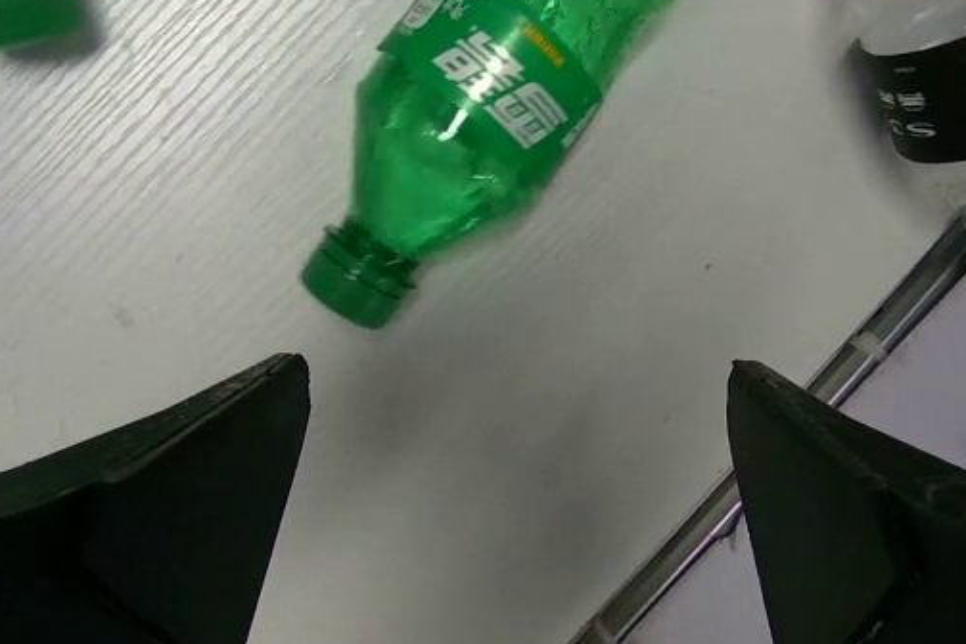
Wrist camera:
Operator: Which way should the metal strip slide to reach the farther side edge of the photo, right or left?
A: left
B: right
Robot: A
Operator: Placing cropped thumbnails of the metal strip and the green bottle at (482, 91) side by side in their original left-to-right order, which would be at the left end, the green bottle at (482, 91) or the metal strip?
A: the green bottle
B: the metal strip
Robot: A
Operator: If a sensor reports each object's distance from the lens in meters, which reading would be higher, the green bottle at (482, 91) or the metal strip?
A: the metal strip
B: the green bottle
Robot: A
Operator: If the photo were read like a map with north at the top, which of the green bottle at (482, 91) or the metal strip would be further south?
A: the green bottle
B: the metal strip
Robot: B
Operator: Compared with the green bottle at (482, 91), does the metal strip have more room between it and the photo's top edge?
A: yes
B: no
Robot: A
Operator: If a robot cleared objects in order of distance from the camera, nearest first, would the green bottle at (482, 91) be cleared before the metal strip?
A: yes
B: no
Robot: A
